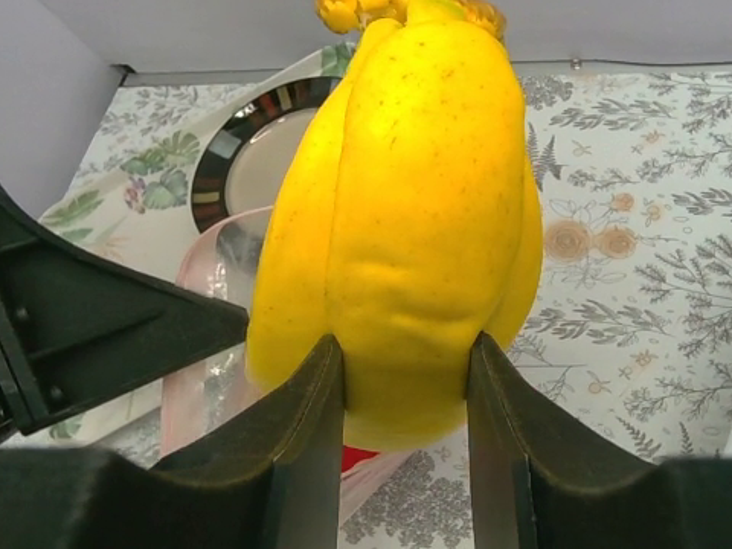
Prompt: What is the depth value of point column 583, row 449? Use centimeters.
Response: Roughly 7.7 centimeters from the viewpoint.

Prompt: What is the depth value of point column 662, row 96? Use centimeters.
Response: Roughly 51.8 centimeters from the viewpoint.

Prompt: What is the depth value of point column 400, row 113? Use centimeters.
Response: Roughly 11.7 centimeters from the viewpoint.

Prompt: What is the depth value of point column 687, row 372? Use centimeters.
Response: Roughly 42.0 centimeters from the viewpoint.

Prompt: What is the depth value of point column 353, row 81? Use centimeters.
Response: Roughly 13.6 centimeters from the viewpoint.

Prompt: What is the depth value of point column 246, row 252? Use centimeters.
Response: Roughly 24.6 centimeters from the viewpoint.

